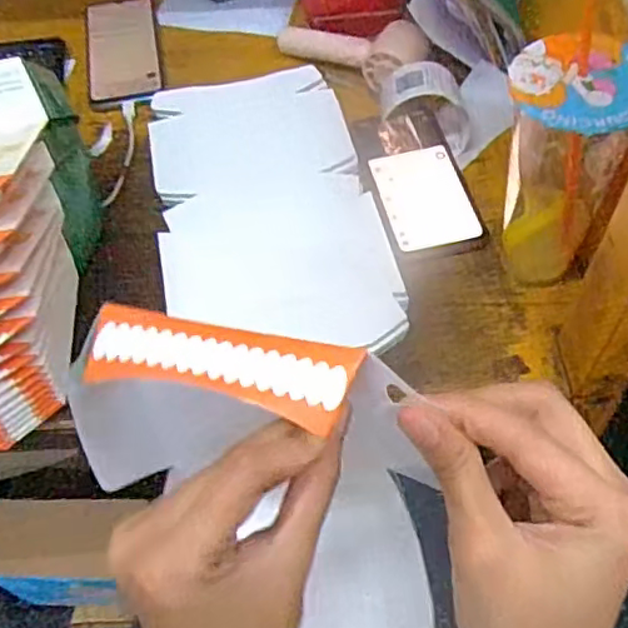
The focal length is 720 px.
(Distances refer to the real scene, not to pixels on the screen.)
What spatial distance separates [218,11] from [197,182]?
0.262 m

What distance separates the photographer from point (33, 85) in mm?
510

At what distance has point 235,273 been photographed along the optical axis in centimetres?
57.6

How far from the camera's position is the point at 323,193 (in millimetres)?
618

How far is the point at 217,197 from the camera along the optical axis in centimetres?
62.2

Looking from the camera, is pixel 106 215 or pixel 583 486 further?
pixel 106 215

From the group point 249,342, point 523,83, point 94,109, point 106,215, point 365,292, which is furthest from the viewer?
point 94,109

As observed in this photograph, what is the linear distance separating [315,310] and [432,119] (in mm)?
233

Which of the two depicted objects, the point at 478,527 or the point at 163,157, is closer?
the point at 478,527

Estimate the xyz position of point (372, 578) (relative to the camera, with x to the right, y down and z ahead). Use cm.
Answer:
(3.1, 14.1, 38.3)

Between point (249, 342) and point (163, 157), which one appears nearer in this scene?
point (249, 342)

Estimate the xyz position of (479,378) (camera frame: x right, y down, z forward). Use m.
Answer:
(0.123, 0.048, 0.532)

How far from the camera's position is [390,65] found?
0.671 meters

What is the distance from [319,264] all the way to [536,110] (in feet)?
0.696

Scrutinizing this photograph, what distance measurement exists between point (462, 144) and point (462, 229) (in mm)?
104

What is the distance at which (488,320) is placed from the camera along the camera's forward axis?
558 mm

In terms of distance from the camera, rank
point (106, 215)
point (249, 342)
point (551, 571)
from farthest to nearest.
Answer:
point (106, 215), point (249, 342), point (551, 571)

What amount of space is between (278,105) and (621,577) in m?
0.543

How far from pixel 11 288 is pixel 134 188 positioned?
221 mm

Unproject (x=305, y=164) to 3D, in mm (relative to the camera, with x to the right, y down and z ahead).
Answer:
(-7, -133, 639)

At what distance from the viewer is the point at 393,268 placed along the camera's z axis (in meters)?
0.569

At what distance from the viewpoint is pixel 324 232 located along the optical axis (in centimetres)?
59.4

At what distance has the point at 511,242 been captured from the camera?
547 millimetres
